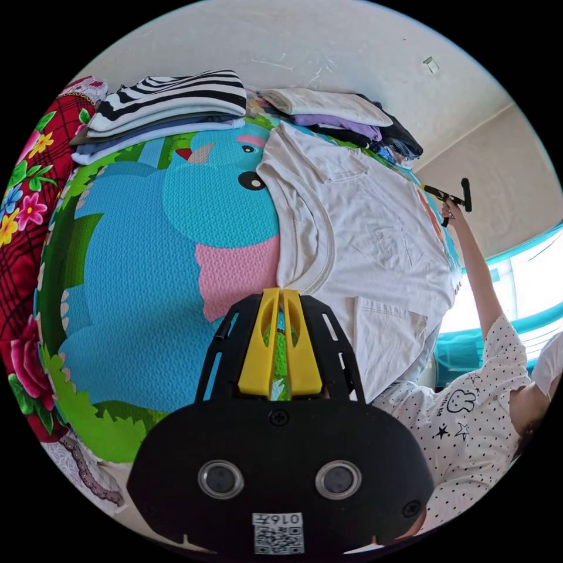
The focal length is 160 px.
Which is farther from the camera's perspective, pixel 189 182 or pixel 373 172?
pixel 373 172

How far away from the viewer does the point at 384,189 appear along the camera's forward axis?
431 mm

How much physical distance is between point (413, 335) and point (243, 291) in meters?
0.373

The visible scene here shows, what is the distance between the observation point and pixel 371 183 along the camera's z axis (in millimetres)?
405

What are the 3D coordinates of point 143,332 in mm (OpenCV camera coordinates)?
(-165, 53, 147)

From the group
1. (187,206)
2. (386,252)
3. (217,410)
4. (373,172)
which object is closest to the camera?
(217,410)

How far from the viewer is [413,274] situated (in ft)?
1.144

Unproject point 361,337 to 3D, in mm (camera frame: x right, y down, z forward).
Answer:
(127, 82, 247)

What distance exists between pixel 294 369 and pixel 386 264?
339mm

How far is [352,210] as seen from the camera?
1.061 ft

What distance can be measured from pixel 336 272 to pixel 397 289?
169mm

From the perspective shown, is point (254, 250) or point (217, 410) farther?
point (254, 250)

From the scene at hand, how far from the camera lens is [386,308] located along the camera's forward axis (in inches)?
11.17

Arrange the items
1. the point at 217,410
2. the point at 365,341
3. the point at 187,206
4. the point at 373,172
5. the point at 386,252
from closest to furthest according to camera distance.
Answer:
the point at 217,410 < the point at 187,206 < the point at 365,341 < the point at 386,252 < the point at 373,172

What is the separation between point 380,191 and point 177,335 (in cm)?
60.9

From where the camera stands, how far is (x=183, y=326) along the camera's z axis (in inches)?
6.64

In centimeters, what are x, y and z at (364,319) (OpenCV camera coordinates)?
(13.8, 5.4, 26.0)

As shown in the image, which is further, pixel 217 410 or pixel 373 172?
pixel 373 172

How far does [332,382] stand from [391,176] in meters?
0.798

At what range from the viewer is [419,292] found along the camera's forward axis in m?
0.343

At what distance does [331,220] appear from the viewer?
29.1 cm

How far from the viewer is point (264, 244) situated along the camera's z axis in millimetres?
232
